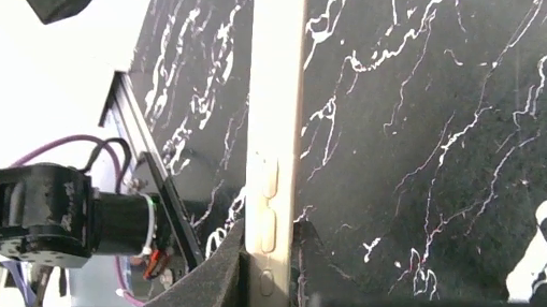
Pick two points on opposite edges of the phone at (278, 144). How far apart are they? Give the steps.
True size ≈ 1.2 cm
Endpoints: (247, 143), (298, 146)
Apparent size = √((298 − 247)² + (146 − 143)²) = 51 px
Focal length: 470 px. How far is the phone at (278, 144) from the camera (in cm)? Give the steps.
Depth = focal length × true size / apparent size = 470 × 1.2 / 51 = 11.1 cm
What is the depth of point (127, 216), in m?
0.44
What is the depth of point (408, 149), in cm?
22.9
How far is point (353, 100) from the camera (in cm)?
26.5
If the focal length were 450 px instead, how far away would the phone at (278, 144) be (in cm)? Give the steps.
Depth = focal length × true size / apparent size = 450 × 1.2 / 51 = 10.6 cm
